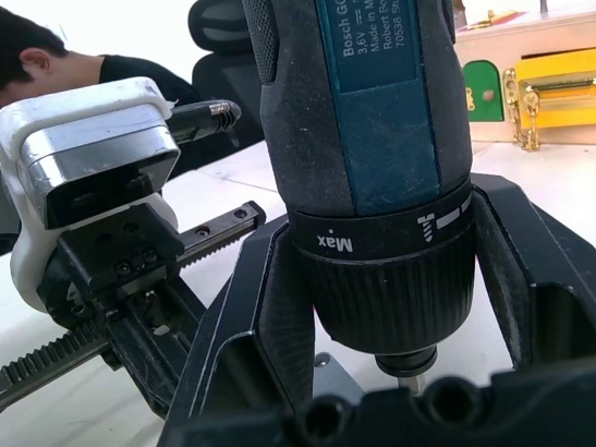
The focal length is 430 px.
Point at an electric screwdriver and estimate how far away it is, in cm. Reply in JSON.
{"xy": [347, 2], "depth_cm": 6.2}
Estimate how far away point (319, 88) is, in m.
0.066
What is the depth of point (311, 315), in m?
0.086
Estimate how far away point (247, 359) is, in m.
0.062
